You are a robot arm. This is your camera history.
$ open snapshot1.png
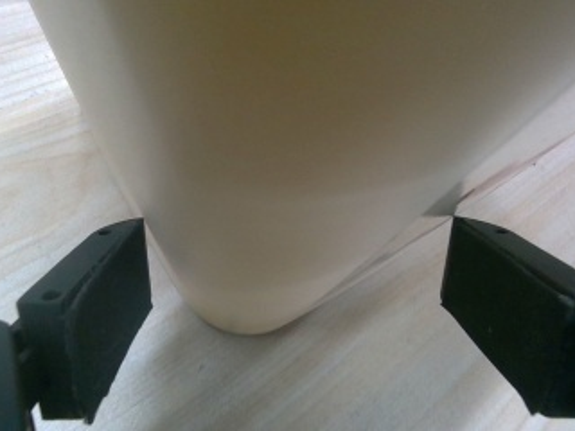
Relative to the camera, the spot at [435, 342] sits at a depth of 5.6 inches.
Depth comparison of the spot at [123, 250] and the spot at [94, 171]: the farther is the spot at [94, 171].
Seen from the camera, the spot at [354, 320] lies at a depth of 5.5 inches.
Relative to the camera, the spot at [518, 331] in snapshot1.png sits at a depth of 3.0 inches.
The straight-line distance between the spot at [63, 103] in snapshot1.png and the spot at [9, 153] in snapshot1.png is 1.2 inches.
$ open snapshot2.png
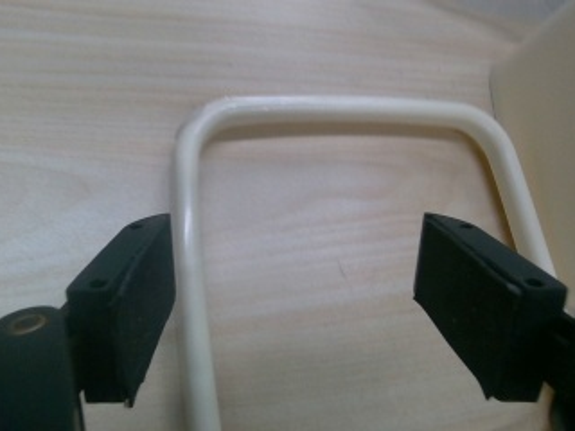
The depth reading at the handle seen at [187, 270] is 5.4 inches.
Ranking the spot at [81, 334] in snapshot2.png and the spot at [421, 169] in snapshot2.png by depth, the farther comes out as the spot at [421, 169] in snapshot2.png.
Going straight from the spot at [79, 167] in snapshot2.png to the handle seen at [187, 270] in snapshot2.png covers 2.2 inches.
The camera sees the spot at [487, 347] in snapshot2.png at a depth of 3.0 inches.
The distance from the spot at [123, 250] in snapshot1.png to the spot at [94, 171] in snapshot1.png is 3.2 inches.
